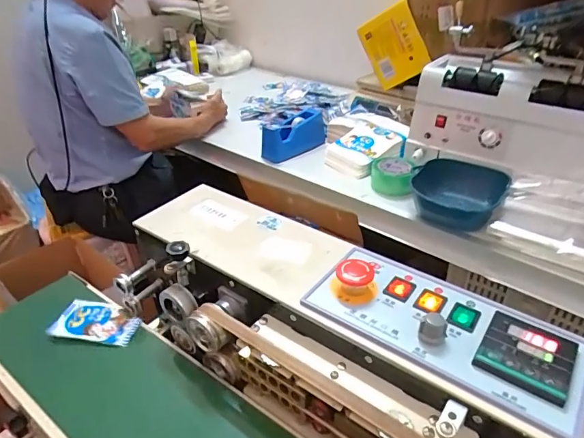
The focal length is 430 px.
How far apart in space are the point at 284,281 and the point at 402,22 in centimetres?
106.2

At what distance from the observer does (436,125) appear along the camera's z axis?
108.5cm

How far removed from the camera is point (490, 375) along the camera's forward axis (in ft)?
1.202

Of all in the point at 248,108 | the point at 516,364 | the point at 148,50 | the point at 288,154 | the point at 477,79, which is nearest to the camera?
the point at 516,364

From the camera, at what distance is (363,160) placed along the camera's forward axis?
1175 mm

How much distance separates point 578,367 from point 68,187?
47.89 inches

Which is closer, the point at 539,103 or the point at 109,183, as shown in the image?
the point at 539,103

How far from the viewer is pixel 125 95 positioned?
3.477ft

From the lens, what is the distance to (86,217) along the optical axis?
4.115ft

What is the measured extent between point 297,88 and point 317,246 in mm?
1229

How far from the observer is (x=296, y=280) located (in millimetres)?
472

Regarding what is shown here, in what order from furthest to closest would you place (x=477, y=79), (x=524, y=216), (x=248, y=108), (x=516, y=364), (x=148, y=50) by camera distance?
(x=148, y=50) → (x=248, y=108) → (x=477, y=79) → (x=524, y=216) → (x=516, y=364)

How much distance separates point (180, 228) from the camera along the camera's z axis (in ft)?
1.828

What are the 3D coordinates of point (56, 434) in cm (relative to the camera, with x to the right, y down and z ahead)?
(-24.2, 22.1, 44.0)

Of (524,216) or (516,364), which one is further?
(524,216)

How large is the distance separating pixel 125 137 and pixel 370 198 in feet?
2.221

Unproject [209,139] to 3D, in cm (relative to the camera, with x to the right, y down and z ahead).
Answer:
(-25.7, -24.9, 134.3)

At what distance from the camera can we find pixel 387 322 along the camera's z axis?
0.417 metres

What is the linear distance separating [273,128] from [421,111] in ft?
1.408

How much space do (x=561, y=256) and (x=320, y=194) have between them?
548mm

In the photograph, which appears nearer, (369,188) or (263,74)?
(369,188)

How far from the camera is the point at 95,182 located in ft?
3.796

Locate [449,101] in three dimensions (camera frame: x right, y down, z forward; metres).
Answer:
(0.387, -0.287, 1.052)
